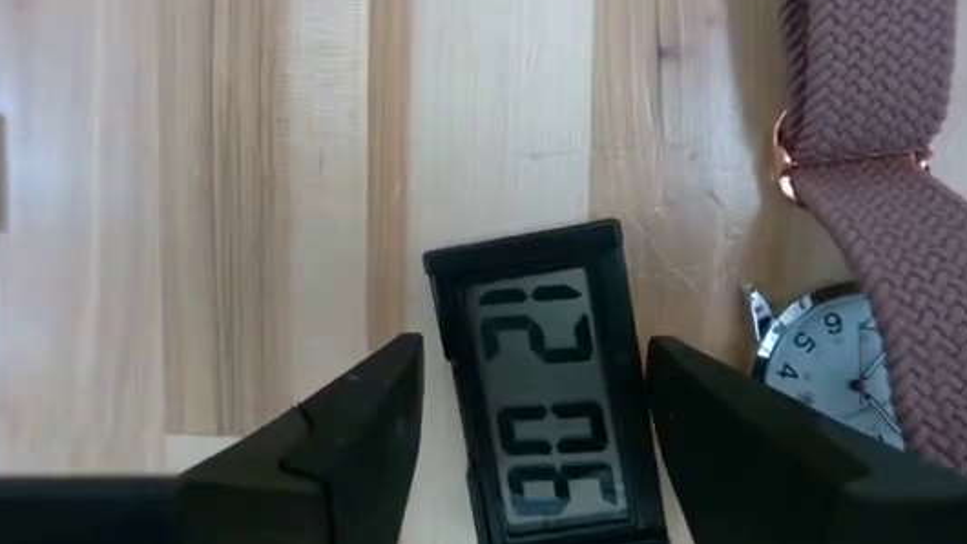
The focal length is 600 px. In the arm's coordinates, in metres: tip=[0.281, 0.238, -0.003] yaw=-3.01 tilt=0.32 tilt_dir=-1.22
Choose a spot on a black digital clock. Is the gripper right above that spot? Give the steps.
Black digital clock: at (546, 406)
Going straight down, the gripper lands at: (538, 361)
Gap right in the image ≈ 0.001 m
Gap up in the image ≈ -0.007 m
Image right, in the arm's axes = (cos(yaw), sin(yaw)) = (cos(-3.01), sin(-3.01)) = (-0.991, -0.131)
Image up, in the arm's axes = (-sin(yaw), cos(yaw)) = (0.131, -0.991)
Move = gap right * image right + gap up * image up = 0.001 * (-0.991, -0.131) + (-0.007) * (0.131, -0.991) = (-0.002, 0.007) m
Target = tip + move = (0.281, 0.238) + (-0.002, 0.007) = (0.279, 0.245) m
Distance to move = sqrt((-0.002)^2 + 0.007^2) = 0.007 m
Lined up (within 0.02 m)? 0.007 < 0.02, so yes
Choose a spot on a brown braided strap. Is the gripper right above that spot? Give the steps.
Brown braided strap: at (874, 165)
Going straight down, the gripper lands at: (538, 361)
Gap right in the image ≈ 0.056 m
Gap up in the image ≈ 0.035 m
Image right, in the arm's axes = (cos(yaw), sin(yaw)) = (cos(-3.01), sin(-3.01)) = (-0.991, -0.131)
Image up, in the arm's axes = (-sin(yaw), cos(yaw)) = (0.131, -0.991)
Move = gap right * image right + gap up * image up = 0.056 * (-0.991, -0.131) + 0.035 * (0.131, -0.991) = (-0.051, -0.042) m
Target = tip + move = (0.281, 0.238) + (-0.051, -0.042) = (0.230, 0.196) m
Distance to move = sqrt((-0.051)^2 + (-0.042)^2) = 0.066 m
Lined up (within 0.02 m)? 0.066 >= 0.02, so no
